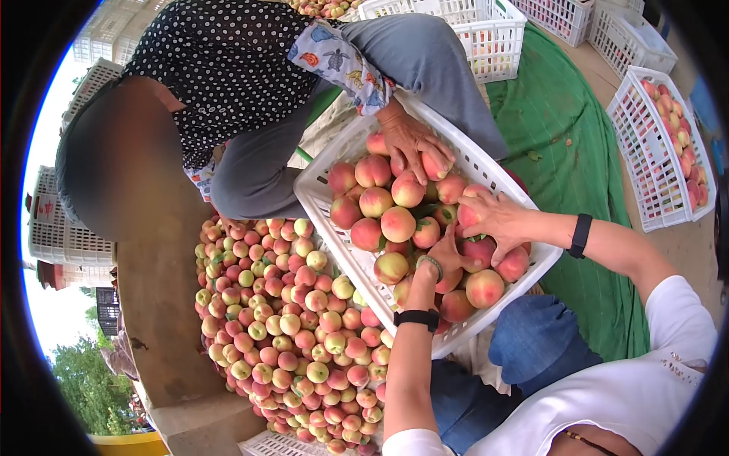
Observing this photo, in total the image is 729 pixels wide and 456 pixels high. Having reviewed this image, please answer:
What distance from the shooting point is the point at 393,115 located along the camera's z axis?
0.438 meters

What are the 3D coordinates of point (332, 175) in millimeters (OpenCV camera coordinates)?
(-109, -126, 548)

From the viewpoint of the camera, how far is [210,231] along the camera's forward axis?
905 mm

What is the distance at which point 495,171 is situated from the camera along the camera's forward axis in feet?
1.277

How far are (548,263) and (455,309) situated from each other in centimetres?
20.3

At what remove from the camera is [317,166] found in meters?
0.542

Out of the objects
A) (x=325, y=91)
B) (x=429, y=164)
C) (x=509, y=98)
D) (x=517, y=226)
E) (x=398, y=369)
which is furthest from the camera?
(x=509, y=98)

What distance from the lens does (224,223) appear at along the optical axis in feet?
2.713

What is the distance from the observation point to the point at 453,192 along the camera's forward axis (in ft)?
1.639

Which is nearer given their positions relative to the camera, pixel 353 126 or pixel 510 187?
pixel 510 187

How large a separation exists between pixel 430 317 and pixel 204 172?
782 millimetres

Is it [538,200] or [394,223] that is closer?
[394,223]

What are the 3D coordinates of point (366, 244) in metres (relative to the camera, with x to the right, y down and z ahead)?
(-0.024, 0.035, 0.493)

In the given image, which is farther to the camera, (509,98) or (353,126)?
(509,98)

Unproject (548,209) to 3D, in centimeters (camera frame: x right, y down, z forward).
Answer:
(53.7, -5.9, 59.3)

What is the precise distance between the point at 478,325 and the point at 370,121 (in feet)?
1.601

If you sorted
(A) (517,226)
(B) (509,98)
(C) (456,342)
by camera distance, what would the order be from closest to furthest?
(A) (517,226), (C) (456,342), (B) (509,98)

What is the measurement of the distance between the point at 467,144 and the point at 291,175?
0.401 m

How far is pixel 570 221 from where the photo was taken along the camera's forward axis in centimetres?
24.9

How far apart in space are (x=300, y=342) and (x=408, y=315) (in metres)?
0.499

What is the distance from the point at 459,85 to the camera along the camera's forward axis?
13.31 inches

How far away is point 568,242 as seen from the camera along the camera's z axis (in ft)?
0.797

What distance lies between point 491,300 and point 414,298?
15.4cm
